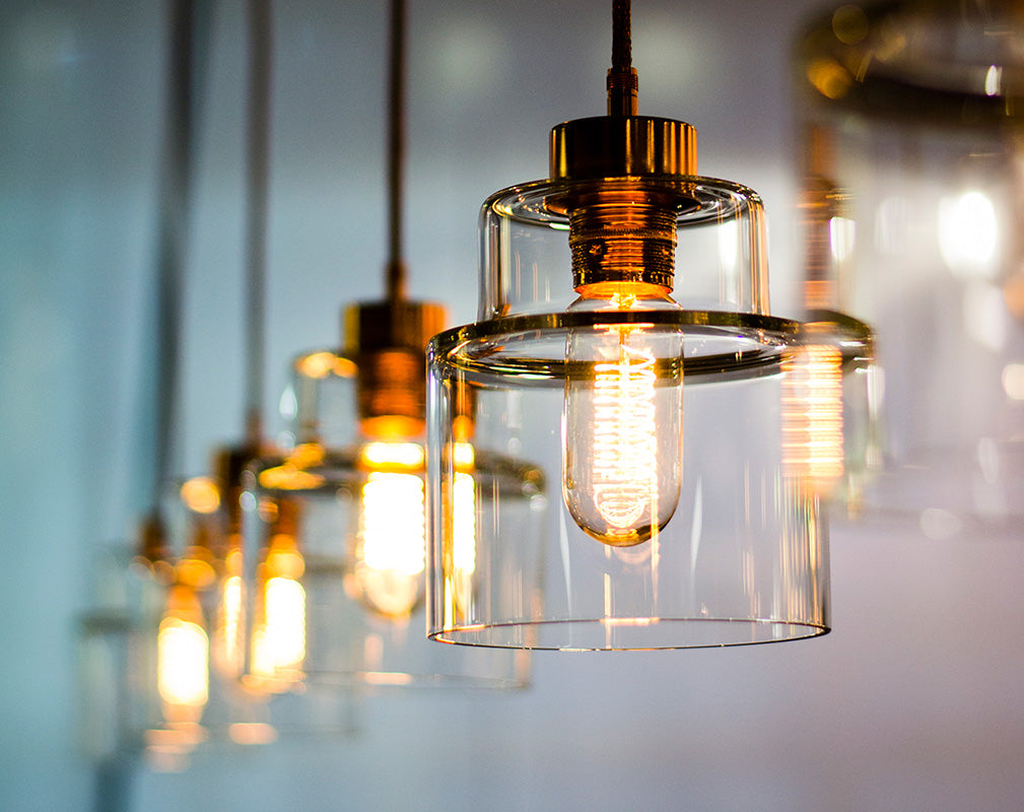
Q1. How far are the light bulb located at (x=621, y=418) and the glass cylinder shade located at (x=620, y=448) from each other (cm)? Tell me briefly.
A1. Best guess: 1.1 cm.

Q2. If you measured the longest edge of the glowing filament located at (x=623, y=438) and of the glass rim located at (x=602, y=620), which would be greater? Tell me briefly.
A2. The glass rim, I'd say.

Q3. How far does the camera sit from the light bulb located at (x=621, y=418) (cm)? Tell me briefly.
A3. Roughly 75.5 cm.

